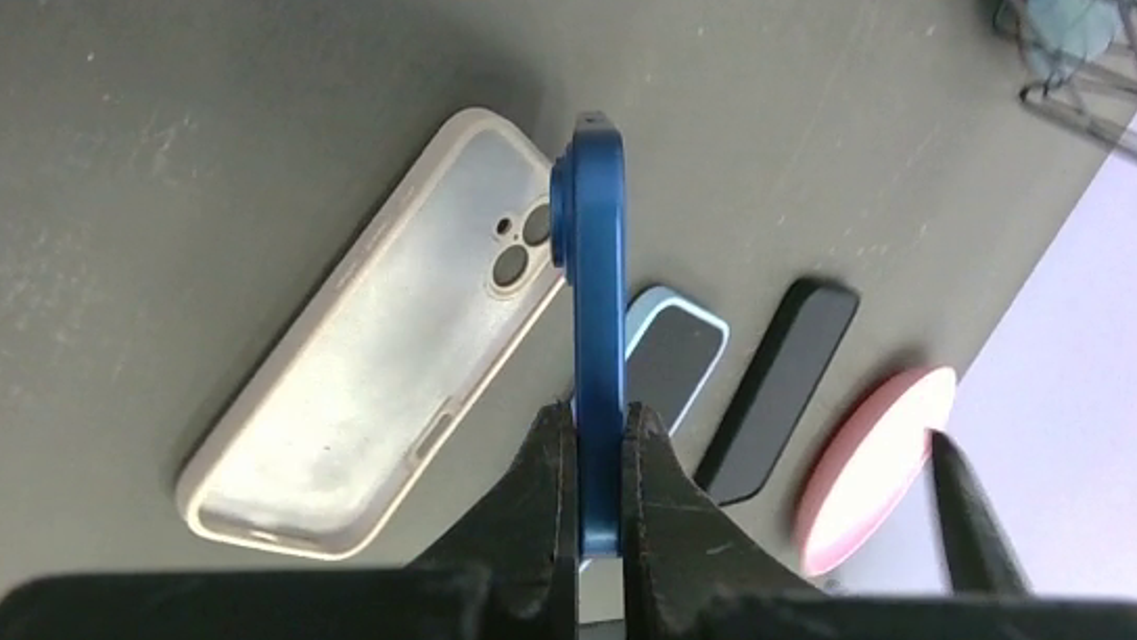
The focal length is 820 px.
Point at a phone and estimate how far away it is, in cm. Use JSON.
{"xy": [335, 425], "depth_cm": 26.0}
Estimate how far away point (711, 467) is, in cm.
47.4
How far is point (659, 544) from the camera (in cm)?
8.4
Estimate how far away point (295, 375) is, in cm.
23.8
